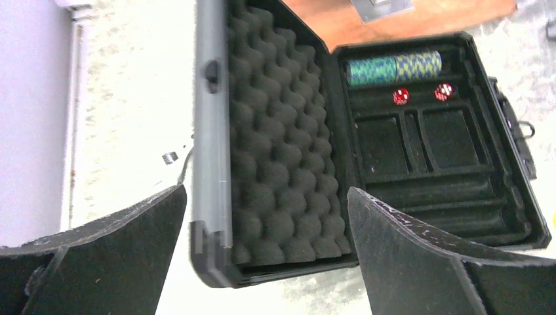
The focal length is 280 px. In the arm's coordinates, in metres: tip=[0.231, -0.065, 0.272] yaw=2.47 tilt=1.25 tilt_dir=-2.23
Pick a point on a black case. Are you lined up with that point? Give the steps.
Black case: at (501, 147)
Where the gripper would land if lowered vertically: (273, 220)
Offset right in the image ≈ 0.301 m
Offset up in the image ≈ 0.114 m
Image right, in the arm's axes = (cos(yaw), sin(yaw)) = (cos(2.47), sin(2.47)) = (-0.783, 0.622)
Image up, in the arm's axes = (-sin(yaw), cos(yaw)) = (-0.622, -0.783)
Move = offset right · image right + offset up · image up = 0.301 · (-0.783, 0.622) + 0.114 · (-0.622, -0.783) = (-0.307, 0.098) m
Target = tip + move = (0.231, -0.065) + (-0.307, 0.098) = (-0.076, 0.033) m
Length of the move = √((-0.307)² + 0.098²) = 0.322 m
Lined up (within 0.02 m)? 0.322 ≥ 0.02, so no
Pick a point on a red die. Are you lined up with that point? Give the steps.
Red die: at (402, 93)
Where the gripper would land if lowered vertically: (273, 220)
Offset right in the image ≈ 0.189 m
Offset up in the image ≈ 0.213 m
Image right, in the arm's axes = (cos(yaw), sin(yaw)) = (cos(2.47), sin(2.47)) = (-0.783, 0.622)
Image up, in the arm's axes = (-sin(yaw), cos(yaw)) = (-0.622, -0.783)
Move = offset right · image right + offset up · image up = 0.189 · (-0.783, 0.622) + 0.213 · (-0.622, -0.783) = (-0.280, -0.049) m
Target = tip + move = (0.231, -0.065) + (-0.280, -0.049) = (-0.049, -0.114) m
Length of the move = √((-0.280)² + (-0.049)²) = 0.284 m
Lined up (within 0.02 m)? 0.284 ≥ 0.02, so no
